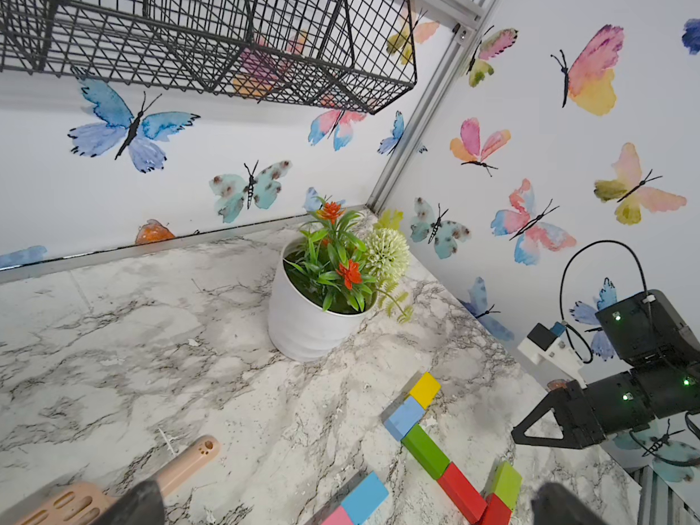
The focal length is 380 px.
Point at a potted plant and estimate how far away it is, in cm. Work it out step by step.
Pixel: (338, 271)
Edges: (331, 201), (341, 342)
Apparent span = sqrt((341 - 331)^2 + (342 - 201)^2) = 141 px
True span: about 15.8 cm
Distance = focal length * true span / apparent span = 380 * 15.8 / 141 = 42.6 cm
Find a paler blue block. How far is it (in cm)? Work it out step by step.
Pixel: (368, 494)
Edges: (348, 516), (382, 482)
Apparent span = sqrt((382 - 348)^2 + (516 - 482)^2) = 48 px
True span: about 5.1 cm
Distance = focal length * true span / apparent span = 380 * 5.1 / 48 = 40.4 cm
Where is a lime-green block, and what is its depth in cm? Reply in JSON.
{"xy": [417, 440], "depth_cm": 48.4}
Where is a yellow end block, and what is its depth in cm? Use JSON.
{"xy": [425, 389], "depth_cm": 55.3}
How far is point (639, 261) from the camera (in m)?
0.644
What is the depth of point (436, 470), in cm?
46.8
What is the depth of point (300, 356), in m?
0.492
